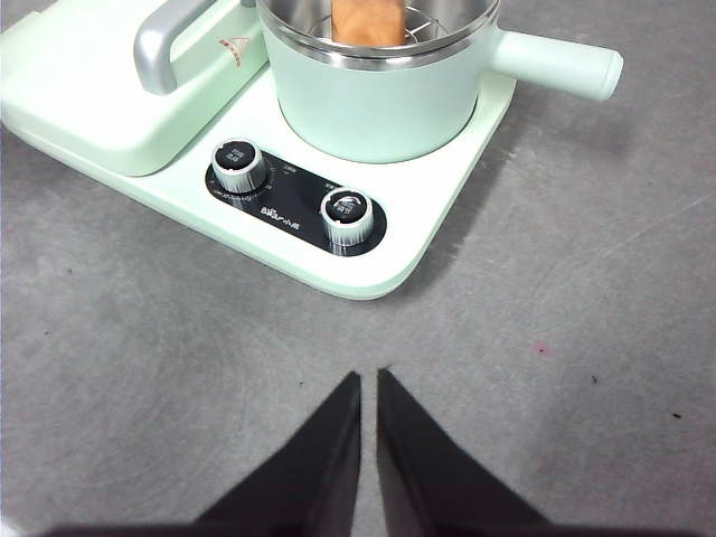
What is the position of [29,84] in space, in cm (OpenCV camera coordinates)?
(-23.6, -12.8, 35.3)

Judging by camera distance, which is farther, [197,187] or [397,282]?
[197,187]

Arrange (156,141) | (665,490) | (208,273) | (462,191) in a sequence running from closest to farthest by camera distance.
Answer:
(665,490)
(156,141)
(208,273)
(462,191)

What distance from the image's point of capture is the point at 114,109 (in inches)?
13.38

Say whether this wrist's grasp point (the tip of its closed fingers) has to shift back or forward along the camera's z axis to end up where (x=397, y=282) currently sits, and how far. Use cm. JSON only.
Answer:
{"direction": "forward", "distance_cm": 20.3}

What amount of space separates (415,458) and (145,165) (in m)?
0.324

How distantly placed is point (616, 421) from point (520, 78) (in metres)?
0.232

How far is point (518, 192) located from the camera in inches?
16.38

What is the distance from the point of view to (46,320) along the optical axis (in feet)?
1.186

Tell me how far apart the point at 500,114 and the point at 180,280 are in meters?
0.273

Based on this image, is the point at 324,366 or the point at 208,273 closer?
the point at 324,366

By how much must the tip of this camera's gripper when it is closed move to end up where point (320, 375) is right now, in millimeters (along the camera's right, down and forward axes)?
(-32, 44, 217)

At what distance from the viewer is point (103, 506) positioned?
301 mm

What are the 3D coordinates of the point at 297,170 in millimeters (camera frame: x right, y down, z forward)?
(-49, -68, 355)

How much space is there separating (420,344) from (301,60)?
0.199m

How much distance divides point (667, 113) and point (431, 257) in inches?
10.64

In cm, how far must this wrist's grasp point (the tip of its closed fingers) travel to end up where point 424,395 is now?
22.0

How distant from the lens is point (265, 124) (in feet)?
1.240

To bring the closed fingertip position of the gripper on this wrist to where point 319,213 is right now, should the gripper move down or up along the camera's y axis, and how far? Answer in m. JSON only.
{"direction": "up", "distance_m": 0.066}

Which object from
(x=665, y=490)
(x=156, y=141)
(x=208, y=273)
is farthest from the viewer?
(x=208, y=273)

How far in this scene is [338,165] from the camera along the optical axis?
360 millimetres

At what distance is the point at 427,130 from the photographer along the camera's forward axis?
0.343m

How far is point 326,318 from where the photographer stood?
1.185ft

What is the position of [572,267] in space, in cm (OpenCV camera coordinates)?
(15.4, 0.1, 38.0)

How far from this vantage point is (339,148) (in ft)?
1.158

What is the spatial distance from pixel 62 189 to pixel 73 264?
3.08 inches

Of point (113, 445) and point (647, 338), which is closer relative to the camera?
point (113, 445)
